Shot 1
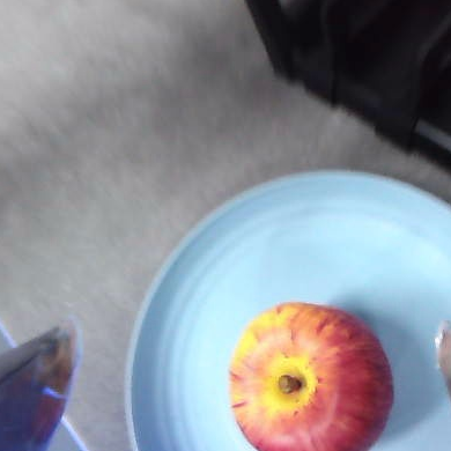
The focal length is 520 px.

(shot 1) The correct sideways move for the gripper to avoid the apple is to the left.
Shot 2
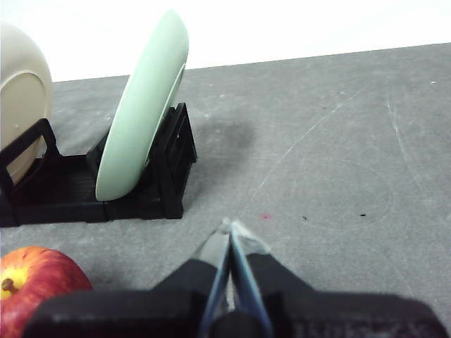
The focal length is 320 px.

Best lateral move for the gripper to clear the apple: right.
